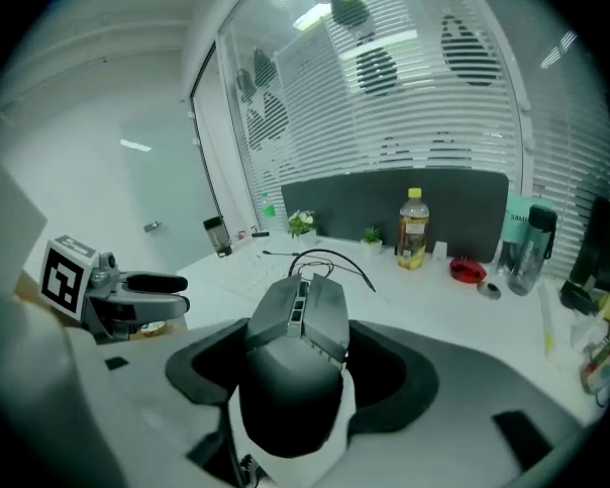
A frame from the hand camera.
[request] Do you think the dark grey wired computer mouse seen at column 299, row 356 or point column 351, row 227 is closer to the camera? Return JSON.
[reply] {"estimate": "dark grey wired computer mouse seen at column 299, row 356"}
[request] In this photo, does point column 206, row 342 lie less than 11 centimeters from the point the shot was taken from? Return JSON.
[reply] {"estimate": true}
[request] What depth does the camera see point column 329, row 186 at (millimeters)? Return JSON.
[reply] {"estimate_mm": 518}
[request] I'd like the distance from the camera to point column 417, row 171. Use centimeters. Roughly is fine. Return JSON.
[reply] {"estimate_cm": 32}
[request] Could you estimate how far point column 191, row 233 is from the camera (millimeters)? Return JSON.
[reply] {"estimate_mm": 1501}
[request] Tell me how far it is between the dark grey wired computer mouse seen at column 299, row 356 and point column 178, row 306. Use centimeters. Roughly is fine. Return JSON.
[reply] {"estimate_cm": 16}
